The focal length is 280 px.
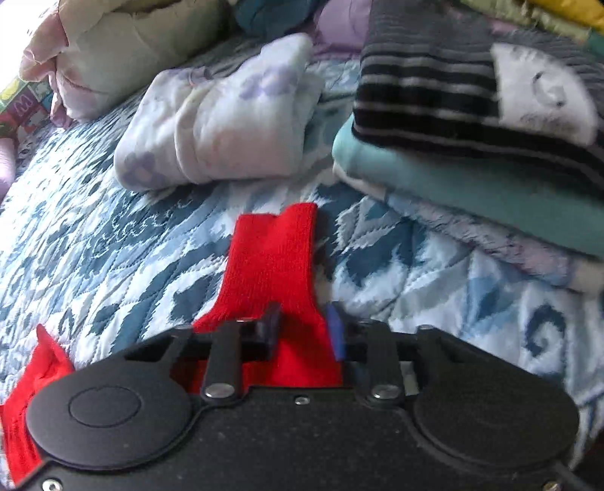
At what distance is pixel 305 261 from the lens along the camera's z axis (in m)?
0.162

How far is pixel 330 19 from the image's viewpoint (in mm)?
337

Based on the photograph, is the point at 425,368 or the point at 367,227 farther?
the point at 367,227

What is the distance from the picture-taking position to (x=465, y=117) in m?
0.091

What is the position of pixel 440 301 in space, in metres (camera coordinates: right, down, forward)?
(0.080, 0.034, 0.147)

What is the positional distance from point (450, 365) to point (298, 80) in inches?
9.58

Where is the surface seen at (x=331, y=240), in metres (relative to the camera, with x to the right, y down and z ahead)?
(0.019, -0.001, 0.185)

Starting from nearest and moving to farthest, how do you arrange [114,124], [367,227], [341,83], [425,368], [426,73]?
[425,368]
[426,73]
[367,227]
[341,83]
[114,124]

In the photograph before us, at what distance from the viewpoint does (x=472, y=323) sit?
134 mm

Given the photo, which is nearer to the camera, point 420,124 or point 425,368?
point 425,368

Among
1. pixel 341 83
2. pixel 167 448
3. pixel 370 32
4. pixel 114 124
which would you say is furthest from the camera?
pixel 114 124

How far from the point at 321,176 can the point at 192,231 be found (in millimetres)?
117

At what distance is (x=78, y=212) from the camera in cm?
31.0

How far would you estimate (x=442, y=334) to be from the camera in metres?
0.082

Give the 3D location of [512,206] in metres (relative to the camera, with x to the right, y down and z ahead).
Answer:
(0.111, -0.019, 0.117)

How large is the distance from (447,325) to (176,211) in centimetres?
24.2

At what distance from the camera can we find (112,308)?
0.663ft

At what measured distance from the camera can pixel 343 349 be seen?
0.287ft

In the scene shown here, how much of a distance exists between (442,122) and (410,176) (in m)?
0.049

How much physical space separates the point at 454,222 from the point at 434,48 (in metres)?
0.102

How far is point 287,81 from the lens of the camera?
0.687 feet

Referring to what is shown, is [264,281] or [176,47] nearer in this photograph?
[264,281]

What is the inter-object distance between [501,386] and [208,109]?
0.843 feet
